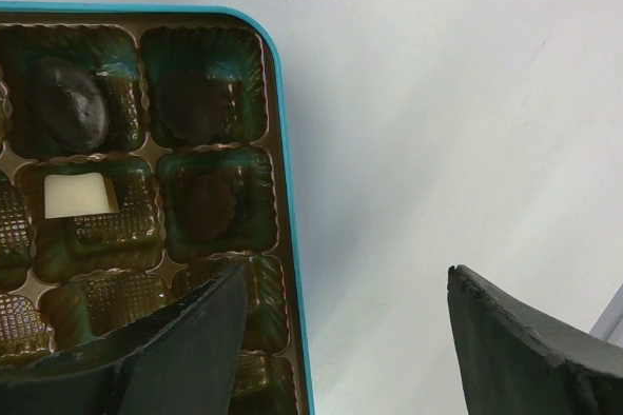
If I poke the tray seen at x=88, y=299 on its right side, will it slide toward the centre of the photo?
No.

If each half of the frame held a separate inventory, which half's inventory, left or right, would contain the tray seen at x=88, y=299?
Left.

